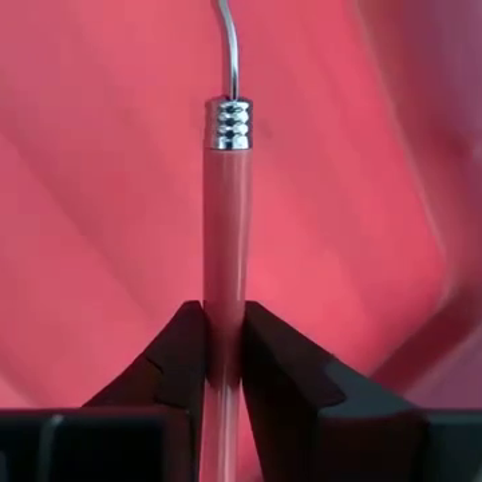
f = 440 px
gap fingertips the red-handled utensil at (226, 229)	3 cm
